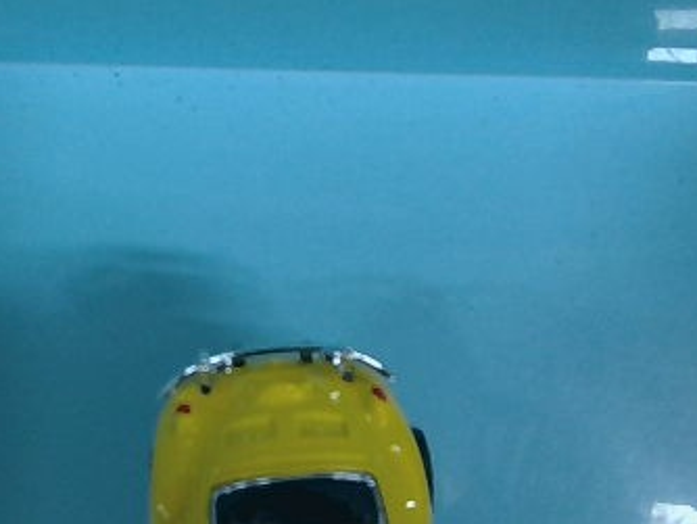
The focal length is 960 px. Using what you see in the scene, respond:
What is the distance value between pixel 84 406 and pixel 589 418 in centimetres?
10.9

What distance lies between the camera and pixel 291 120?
0.687 feet

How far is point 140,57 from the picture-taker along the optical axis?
0.200 m

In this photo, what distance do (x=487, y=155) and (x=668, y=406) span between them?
0.066 metres

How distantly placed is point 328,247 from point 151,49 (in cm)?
5.7

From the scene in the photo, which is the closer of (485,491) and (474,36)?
(474,36)

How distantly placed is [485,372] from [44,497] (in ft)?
0.327

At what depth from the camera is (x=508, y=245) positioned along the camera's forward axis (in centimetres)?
21.4

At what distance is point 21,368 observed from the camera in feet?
0.679

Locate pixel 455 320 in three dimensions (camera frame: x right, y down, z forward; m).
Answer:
(0.023, 0.012, 0.214)

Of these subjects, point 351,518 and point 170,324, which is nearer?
point 351,518

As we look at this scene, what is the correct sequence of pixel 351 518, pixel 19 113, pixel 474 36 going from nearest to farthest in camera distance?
pixel 351 518, pixel 474 36, pixel 19 113

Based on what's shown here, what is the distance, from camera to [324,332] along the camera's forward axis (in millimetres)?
212

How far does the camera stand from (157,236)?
0.208m

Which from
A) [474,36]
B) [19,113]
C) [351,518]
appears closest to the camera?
[351,518]

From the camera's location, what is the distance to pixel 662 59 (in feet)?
0.669

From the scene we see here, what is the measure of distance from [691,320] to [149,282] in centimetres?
11.7

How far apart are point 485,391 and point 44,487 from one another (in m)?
0.098

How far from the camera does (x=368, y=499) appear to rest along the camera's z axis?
140 millimetres

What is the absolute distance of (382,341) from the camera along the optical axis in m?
0.213

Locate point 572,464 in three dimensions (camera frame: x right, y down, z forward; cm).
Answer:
(4.7, 4.3, 21.7)

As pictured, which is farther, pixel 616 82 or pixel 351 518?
pixel 616 82

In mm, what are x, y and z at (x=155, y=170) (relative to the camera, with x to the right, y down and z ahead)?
(-42, -20, 208)
